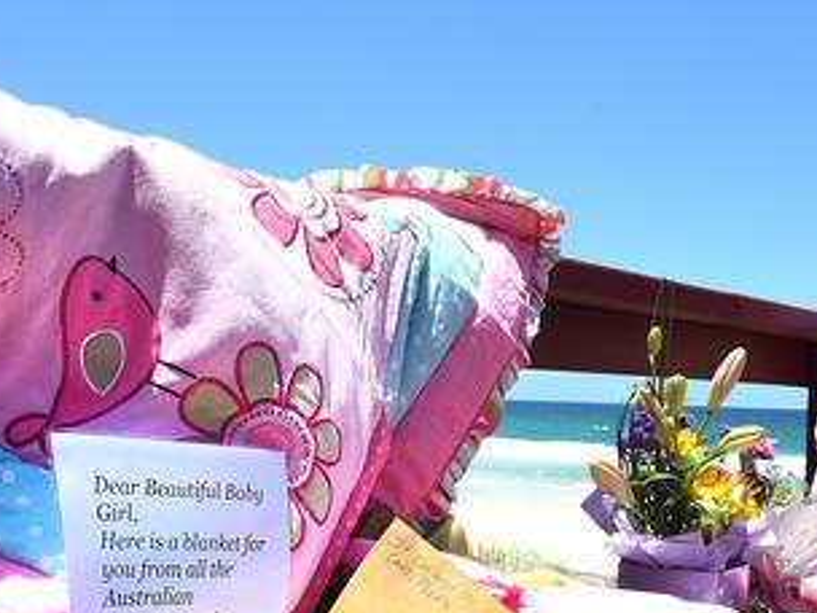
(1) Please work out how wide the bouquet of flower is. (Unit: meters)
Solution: Approximately 0.23 m.
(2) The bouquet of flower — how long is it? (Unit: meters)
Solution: Approximately 0.33 m.
